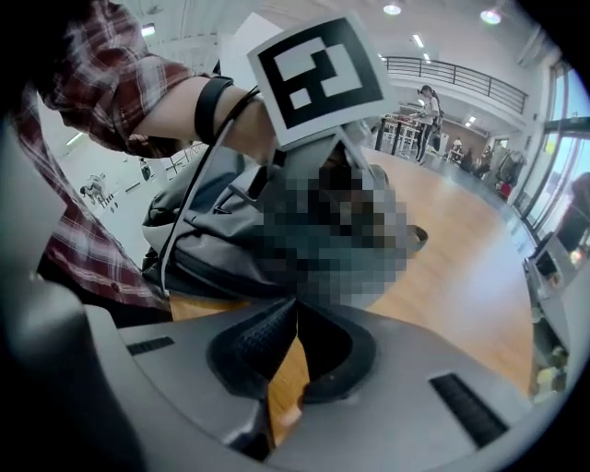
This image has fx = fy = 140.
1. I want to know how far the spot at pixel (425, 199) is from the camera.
I'd estimate 310 mm.
